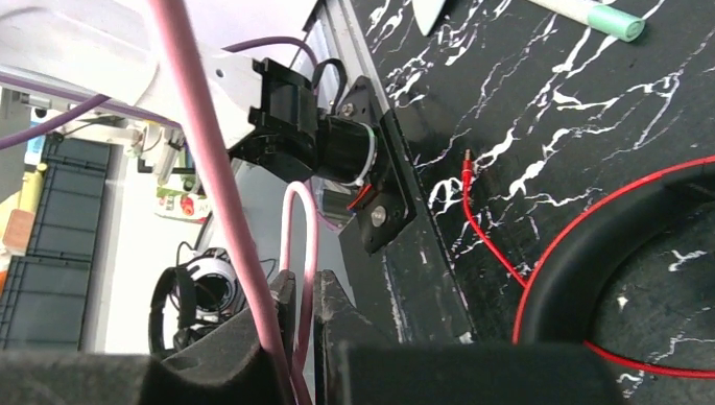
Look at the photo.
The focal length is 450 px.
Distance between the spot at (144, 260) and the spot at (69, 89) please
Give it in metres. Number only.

1.852

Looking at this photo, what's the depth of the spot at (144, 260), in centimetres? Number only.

227.2

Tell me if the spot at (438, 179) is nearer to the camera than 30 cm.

No.

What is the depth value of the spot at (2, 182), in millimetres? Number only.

820

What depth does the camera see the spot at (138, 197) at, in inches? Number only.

98.0

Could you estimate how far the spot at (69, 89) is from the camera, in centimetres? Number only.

62.1

